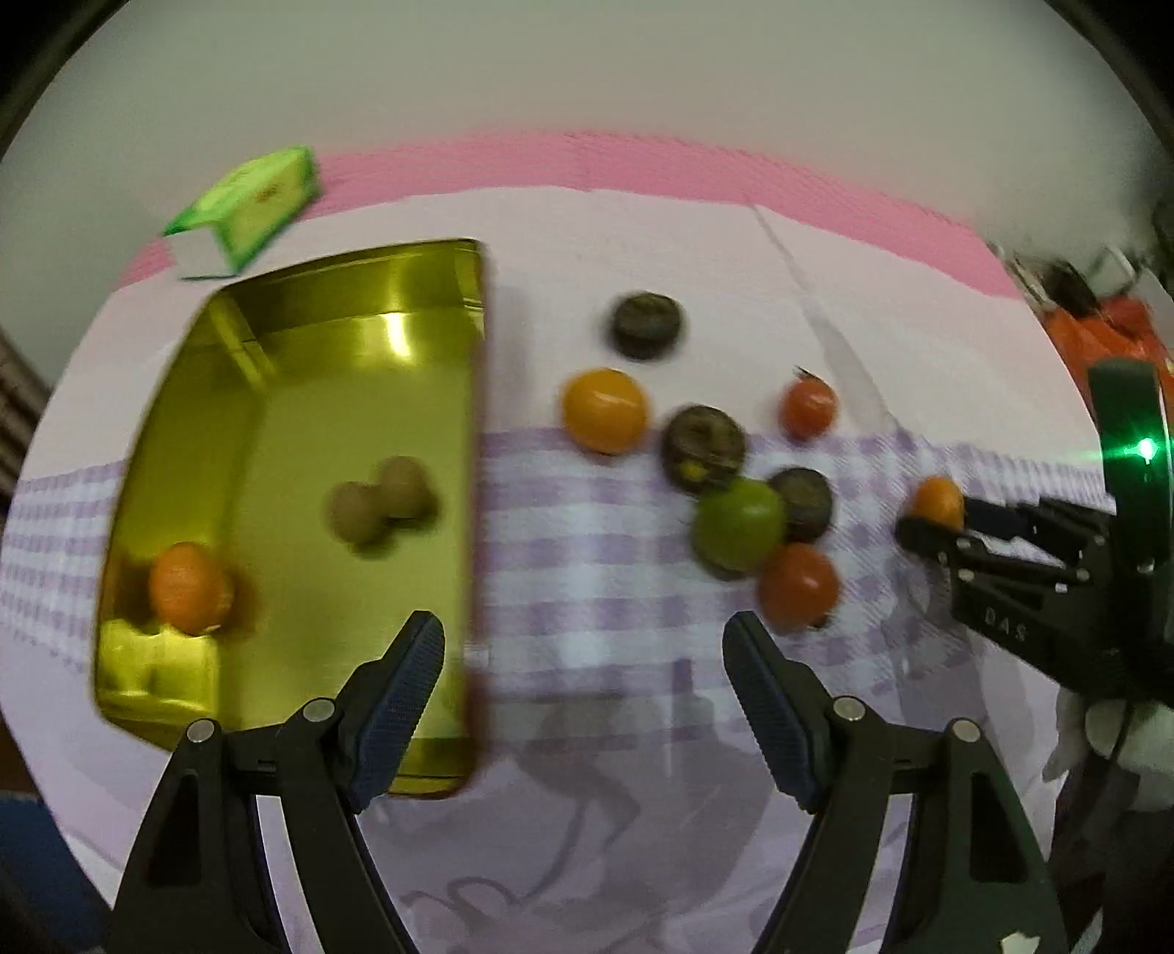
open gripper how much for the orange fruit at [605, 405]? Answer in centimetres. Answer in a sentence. Width-wise, the orange fruit at [605, 405] comes in at 3.6 cm.
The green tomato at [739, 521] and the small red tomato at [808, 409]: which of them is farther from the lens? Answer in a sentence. Of the two, the green tomato at [739, 521] and the small red tomato at [808, 409], the farther is the small red tomato.
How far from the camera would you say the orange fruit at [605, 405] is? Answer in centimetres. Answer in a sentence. The orange fruit at [605, 405] lies at roughly 18.1 cm from the camera.
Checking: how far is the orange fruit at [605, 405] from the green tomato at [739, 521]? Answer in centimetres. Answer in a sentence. As the crow flies, the orange fruit at [605, 405] to the green tomato at [739, 521] is 7.0 cm.
